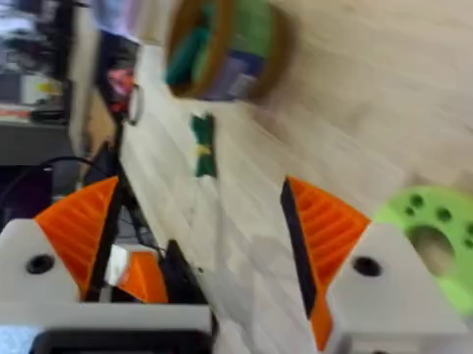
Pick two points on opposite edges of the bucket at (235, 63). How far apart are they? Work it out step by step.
Physical size ≈ 15.2 cm
Edge pixels: (166, 50), (286, 50)
Apparent size = 286 − 166 = 120 px
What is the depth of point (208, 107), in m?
0.569
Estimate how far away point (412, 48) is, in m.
0.277
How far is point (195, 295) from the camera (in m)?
0.567
